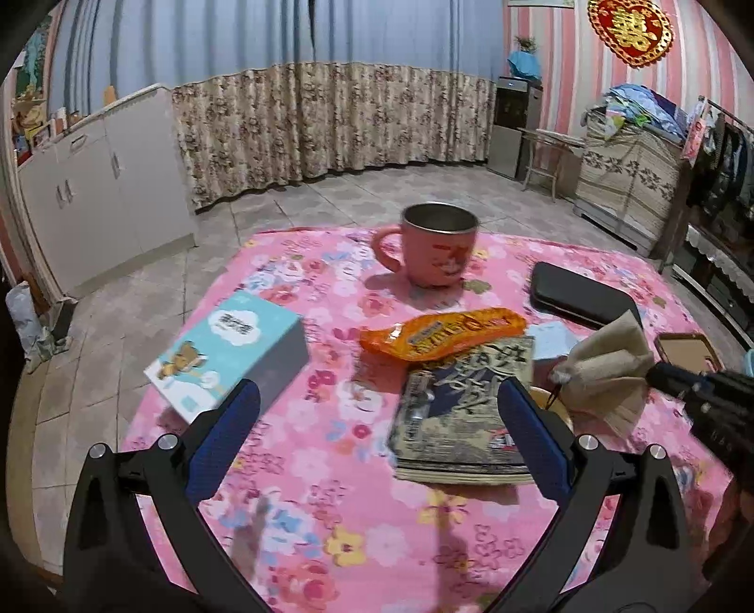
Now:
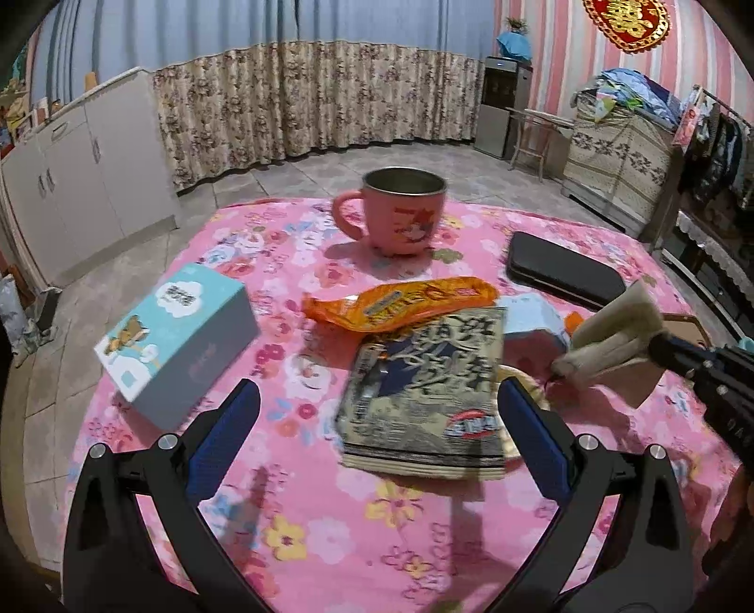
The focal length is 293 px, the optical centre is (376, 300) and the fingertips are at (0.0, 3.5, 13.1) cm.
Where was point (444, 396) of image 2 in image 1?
[486, 415]
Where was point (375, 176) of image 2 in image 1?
[412, 212]
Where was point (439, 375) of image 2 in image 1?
[481, 397]
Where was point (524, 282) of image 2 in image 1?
[547, 310]
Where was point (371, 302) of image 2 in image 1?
[414, 331]
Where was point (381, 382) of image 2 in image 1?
[429, 404]
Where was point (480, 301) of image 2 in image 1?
[511, 331]
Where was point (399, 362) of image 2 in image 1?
[445, 387]
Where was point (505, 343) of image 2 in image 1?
[535, 368]
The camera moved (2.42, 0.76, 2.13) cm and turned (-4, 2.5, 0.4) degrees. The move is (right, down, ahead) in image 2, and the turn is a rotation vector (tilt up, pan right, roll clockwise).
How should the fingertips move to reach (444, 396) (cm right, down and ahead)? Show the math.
Match in image 1: (486, 415)
Lens distortion: too large to triangulate
Depth by eye ≈ 14.3 cm
Right of the camera ≈ 3.5 cm
Down from the camera ≈ 5.0 cm
From the fingertips = (right, down, depth) − fingertips = (3.5, 5.0, 14.3) − (0.0, 3.5, 13.1) = (3.5, 1.5, 1.2) cm
Would the fingertips close on that exact spot? maybe
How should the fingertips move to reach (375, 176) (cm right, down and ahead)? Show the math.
Match in image 1: (412, 212)
Lens distortion: too large to triangulate
Depth by eye ≈ 26.4 cm
Right of the camera ≈ -0.2 cm
Down from the camera ≈ -11.9 cm
From the fingertips = (right, down, depth) − fingertips = (-0.2, -11.9, 26.4) − (0.0, 3.5, 13.1) = (-0.2, -15.4, 13.3) cm
Would the fingertips close on that exact spot? no
